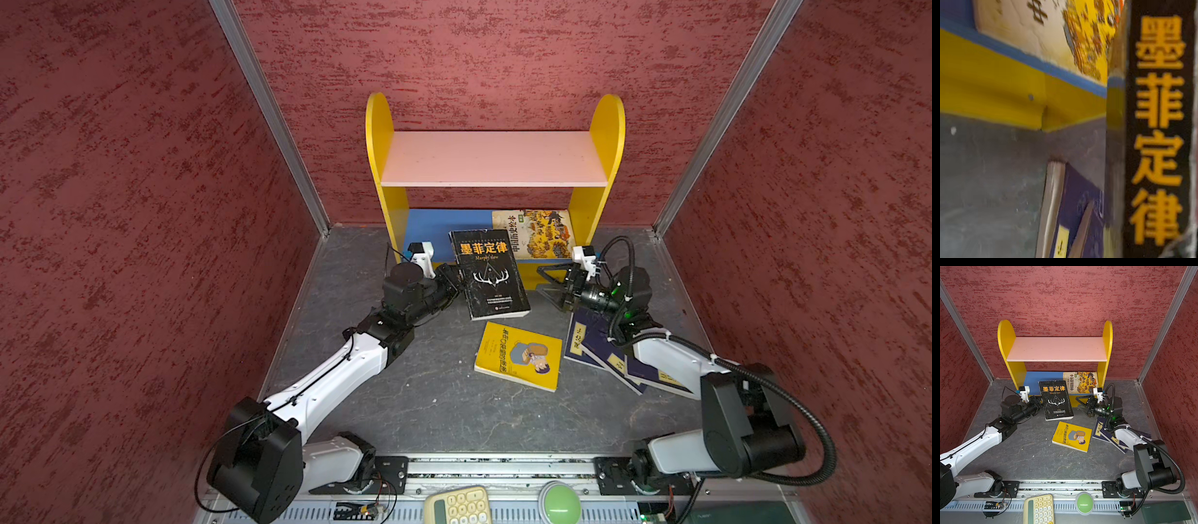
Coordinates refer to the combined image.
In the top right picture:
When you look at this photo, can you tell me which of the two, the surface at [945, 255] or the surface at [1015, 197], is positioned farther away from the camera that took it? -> It's the surface at [1015, 197].
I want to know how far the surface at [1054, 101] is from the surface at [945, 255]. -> Just about 21cm.
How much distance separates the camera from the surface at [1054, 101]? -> 49cm.
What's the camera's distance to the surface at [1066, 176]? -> The camera is 48cm from the surface at [1066, 176].
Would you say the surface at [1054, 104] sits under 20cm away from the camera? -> No.
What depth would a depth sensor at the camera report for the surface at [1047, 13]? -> Close to 29cm.
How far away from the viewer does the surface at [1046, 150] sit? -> 50cm or so.
